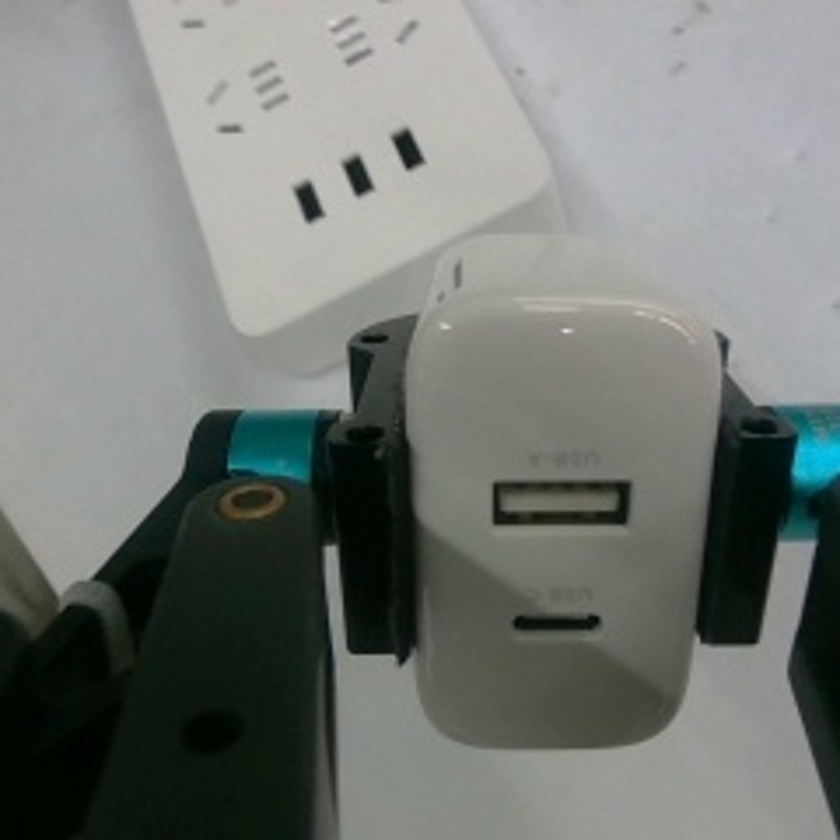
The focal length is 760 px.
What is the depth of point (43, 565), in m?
0.216
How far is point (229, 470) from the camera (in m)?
0.091
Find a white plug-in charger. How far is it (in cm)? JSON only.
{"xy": [565, 362], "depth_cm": 8.0}
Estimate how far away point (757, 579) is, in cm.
9.0
